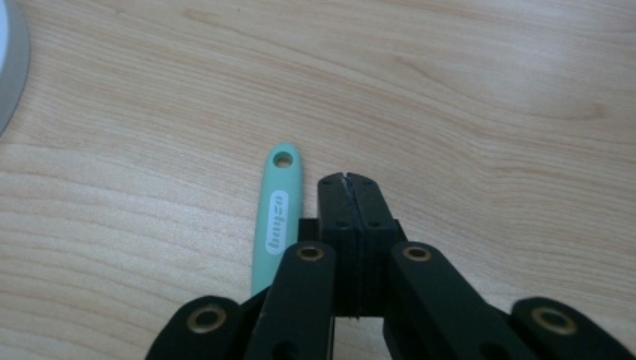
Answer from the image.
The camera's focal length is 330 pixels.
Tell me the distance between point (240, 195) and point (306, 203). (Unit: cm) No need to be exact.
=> 3 cm
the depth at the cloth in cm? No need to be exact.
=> cloth not visible
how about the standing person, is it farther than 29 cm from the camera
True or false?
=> standing person not found
